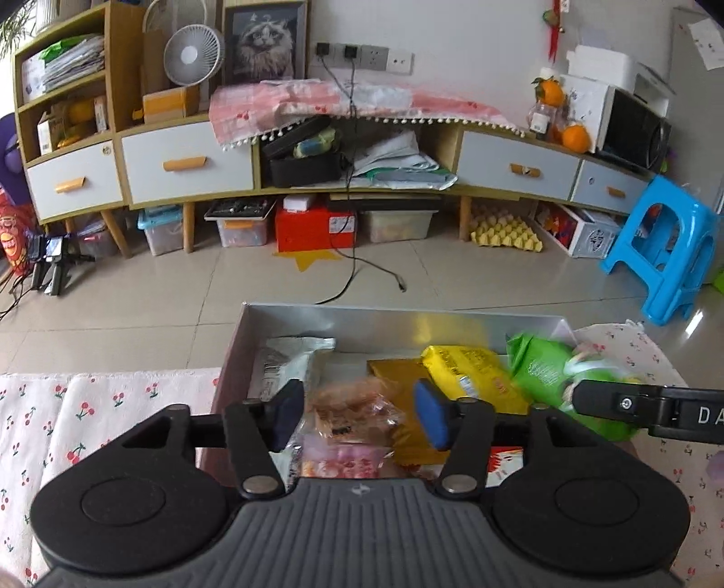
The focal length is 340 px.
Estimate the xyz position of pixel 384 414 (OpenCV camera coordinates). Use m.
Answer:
(0.012, 0.052, 0.158)

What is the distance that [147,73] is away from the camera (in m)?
0.60

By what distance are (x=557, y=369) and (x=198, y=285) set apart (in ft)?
2.70

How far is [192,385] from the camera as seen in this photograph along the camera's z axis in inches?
8.25

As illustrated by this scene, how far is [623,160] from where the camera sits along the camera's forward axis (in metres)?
0.83

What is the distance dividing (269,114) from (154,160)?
31.6cm

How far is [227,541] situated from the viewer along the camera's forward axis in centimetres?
4.2

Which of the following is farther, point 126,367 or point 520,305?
point 520,305

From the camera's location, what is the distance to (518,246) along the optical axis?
3.422 ft

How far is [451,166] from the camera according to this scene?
33.38 inches

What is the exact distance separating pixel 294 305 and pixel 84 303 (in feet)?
2.87

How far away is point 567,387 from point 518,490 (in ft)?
0.46

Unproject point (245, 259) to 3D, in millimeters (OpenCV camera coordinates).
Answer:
(-314, -133, 891)

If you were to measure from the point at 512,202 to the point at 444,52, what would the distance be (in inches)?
25.97

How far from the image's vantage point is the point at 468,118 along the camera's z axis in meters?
0.75

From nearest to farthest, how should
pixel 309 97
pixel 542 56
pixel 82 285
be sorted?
pixel 309 97 → pixel 82 285 → pixel 542 56

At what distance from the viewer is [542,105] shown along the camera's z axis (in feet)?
2.62

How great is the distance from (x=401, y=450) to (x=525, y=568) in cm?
12.0

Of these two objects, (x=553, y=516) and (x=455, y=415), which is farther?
(x=455, y=415)

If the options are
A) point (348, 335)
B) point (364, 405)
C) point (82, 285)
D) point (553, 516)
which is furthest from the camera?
point (82, 285)

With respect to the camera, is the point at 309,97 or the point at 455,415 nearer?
the point at 455,415

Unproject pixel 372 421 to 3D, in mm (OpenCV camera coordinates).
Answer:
(6, 55, 156)

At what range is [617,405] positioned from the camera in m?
0.11
